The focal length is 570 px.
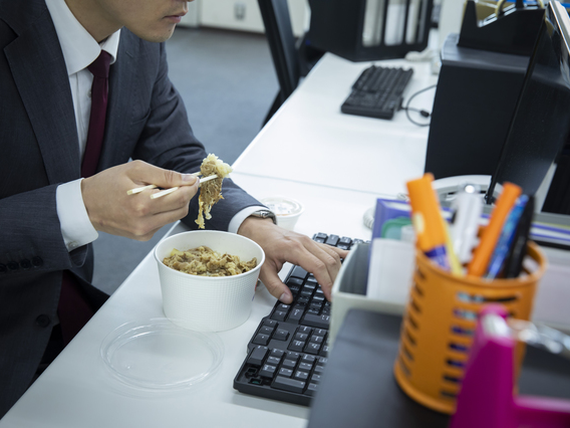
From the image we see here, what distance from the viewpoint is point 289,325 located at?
0.84m

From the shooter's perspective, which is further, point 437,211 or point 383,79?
point 383,79

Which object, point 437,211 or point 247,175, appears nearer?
point 437,211

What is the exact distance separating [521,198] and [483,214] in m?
0.10

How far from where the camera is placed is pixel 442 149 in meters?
1.41

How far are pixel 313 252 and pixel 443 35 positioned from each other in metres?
2.00

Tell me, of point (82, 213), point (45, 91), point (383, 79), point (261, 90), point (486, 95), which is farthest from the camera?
point (261, 90)

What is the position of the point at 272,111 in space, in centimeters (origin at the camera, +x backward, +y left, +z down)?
(-274, 6, -50)

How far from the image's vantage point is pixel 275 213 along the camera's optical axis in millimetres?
1160

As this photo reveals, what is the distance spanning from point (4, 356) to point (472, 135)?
43.7 inches

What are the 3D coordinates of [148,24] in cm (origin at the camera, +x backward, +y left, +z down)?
(-108, 26, -36)

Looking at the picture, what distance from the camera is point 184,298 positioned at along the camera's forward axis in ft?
2.71

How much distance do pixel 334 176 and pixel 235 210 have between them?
0.46m

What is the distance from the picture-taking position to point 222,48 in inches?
229

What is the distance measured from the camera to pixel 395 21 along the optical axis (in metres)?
2.20

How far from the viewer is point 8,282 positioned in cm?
106

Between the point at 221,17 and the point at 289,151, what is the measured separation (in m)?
5.18

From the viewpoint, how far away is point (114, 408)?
70 cm

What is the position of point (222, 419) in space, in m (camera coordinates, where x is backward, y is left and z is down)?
(-0.69, 0.08, 0.25)

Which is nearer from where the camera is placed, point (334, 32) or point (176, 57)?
point (334, 32)

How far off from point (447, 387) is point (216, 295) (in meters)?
0.46

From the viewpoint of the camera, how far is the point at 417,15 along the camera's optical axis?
229cm

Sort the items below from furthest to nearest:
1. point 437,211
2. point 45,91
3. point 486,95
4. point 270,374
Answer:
point 486,95 > point 45,91 > point 270,374 > point 437,211
